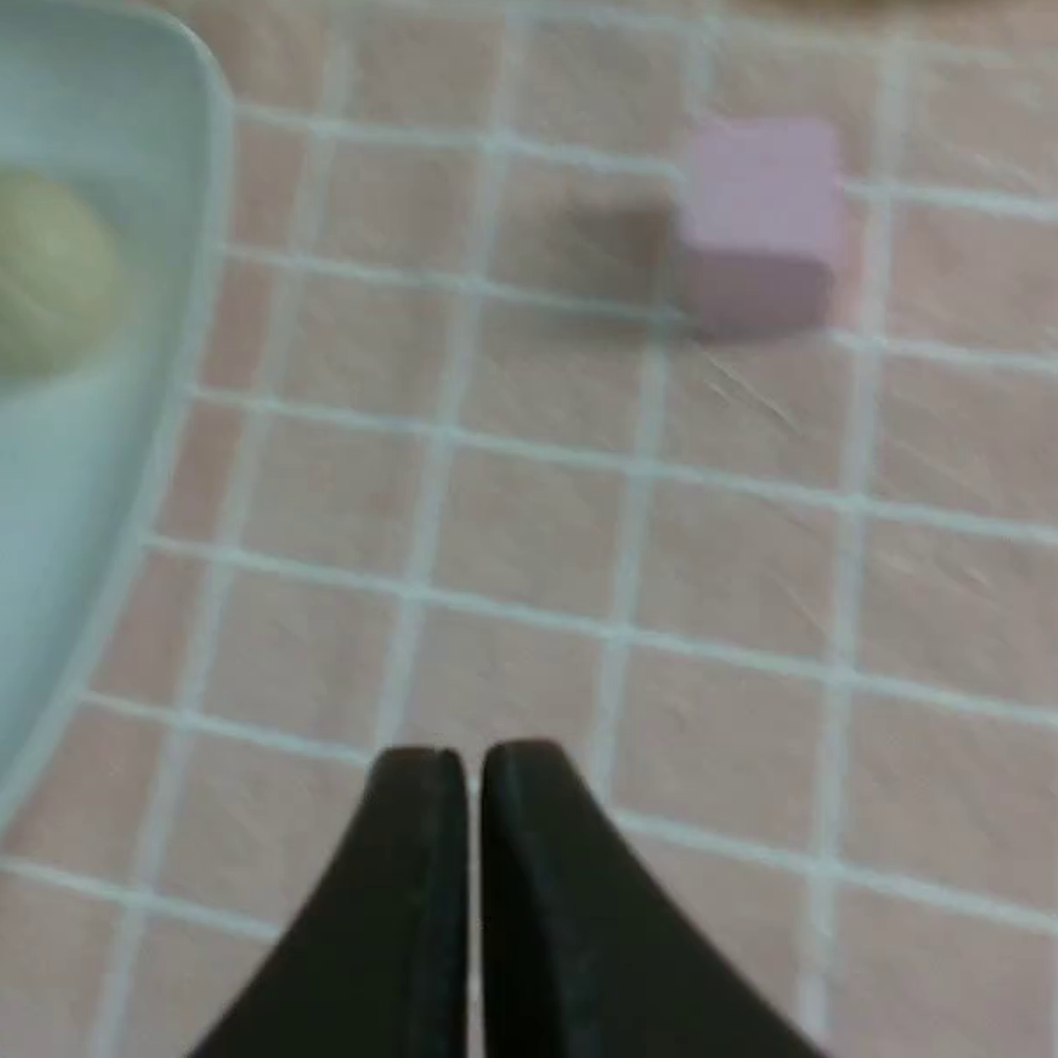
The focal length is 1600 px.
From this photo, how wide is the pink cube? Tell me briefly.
3.6cm, roughly.
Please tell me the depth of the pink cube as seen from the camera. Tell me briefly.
Close to 35.9cm.
